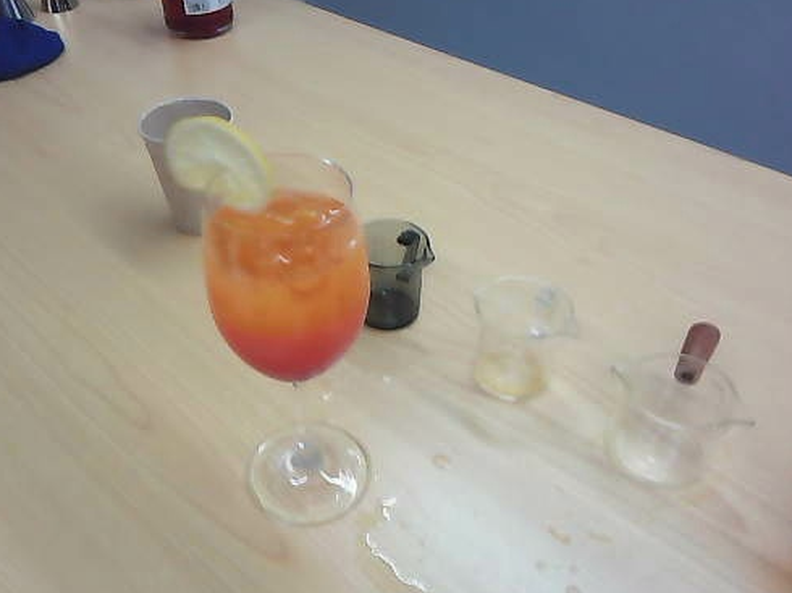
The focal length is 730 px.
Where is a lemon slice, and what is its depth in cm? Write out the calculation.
Position in the image: (212, 155)
Edges: (166, 138), (270, 179)
Span in the image = √((270 − 166)² + (179 − 138)²) = 112 px
Actual span ≈ 4.8 cm
Depth = focal length × actual span / span in the image = 730 × 4.8 / 112 = 31.3 cm
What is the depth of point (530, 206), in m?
0.648
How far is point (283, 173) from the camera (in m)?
0.337
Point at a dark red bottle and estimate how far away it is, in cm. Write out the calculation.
Position in the image: (194, 18)
Edges: (164, 8), (231, 8)
Span in the image = 231 − 164 = 67 px
Actual span ≈ 8.4 cm
Depth = focal length × actual span / span in the image = 730 × 8.4 / 67 = 91.5 cm
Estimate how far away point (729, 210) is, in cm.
62.9
